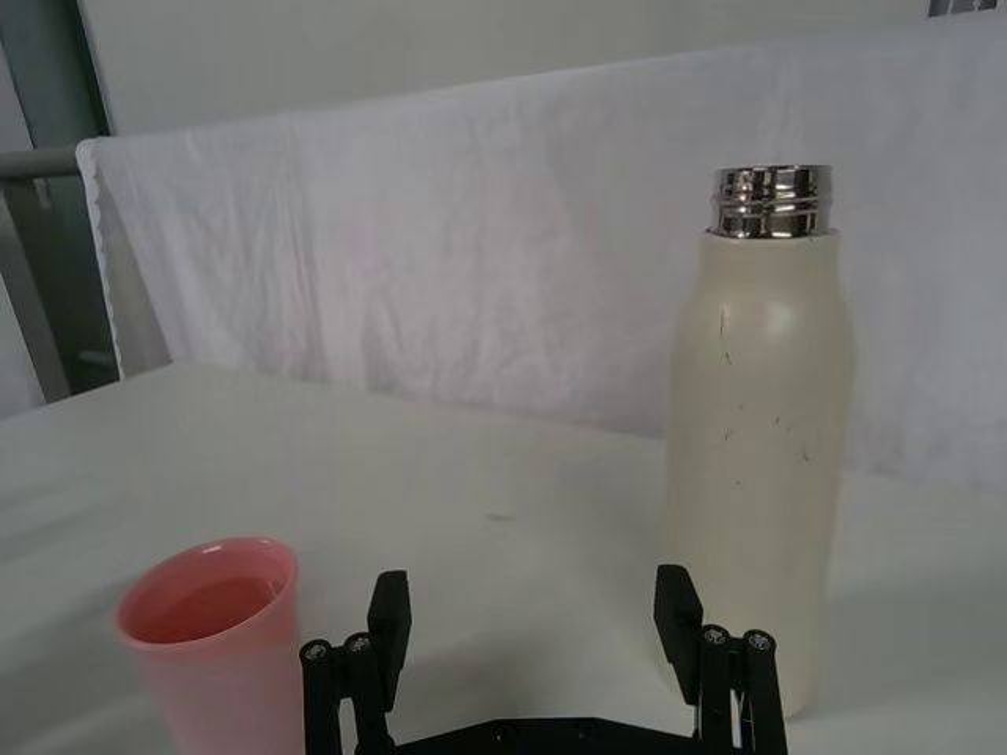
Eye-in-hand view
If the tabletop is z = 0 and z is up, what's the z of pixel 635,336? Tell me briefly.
Measured up from the tabletop, pixel 635,336 is at 2.9 inches.
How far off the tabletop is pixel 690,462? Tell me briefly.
Relative to the tabletop, the height of pixel 690,462 is 5.0 inches.
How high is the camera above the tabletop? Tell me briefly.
The camera is 9.3 inches above the tabletop.
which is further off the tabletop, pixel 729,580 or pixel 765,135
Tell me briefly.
Of pixel 729,580 and pixel 765,135, pixel 765,135 is higher.
